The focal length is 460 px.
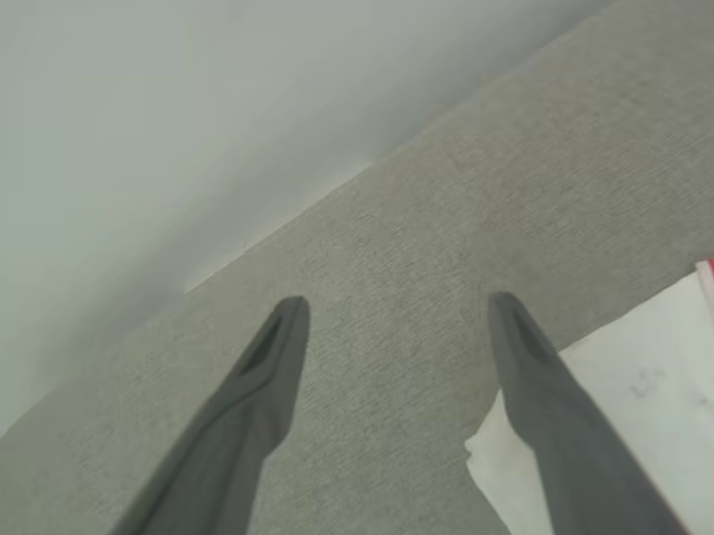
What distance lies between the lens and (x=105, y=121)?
1.165ft

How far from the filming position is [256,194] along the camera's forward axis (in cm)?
47.3

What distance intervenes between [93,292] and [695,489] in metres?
0.555

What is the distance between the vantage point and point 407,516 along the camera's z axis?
0.638 ft

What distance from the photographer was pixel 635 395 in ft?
0.559

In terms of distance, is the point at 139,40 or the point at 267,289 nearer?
the point at 267,289

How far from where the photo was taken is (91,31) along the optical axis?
298 millimetres

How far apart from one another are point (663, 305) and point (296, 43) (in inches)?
11.98

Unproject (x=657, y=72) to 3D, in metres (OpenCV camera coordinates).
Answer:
(0.155, -0.102, 0.217)

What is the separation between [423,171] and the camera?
0.258 meters

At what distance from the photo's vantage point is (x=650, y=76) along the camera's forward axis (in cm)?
21.8

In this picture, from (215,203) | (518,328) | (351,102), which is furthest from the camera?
(215,203)

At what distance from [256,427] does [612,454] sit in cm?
5.5

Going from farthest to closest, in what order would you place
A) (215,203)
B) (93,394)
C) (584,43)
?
(215,203) → (93,394) → (584,43)

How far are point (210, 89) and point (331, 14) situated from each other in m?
0.107

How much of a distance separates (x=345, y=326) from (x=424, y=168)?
100 millimetres

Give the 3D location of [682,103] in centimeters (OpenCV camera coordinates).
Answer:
(16.1, -8.2, 20.5)

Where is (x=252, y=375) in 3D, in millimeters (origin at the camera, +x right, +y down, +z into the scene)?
(-19, 19, 83)

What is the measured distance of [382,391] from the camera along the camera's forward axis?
219 millimetres

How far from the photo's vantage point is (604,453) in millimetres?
59

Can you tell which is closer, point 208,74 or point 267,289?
point 267,289

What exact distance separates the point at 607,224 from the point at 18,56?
355 mm

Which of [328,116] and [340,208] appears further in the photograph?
[328,116]
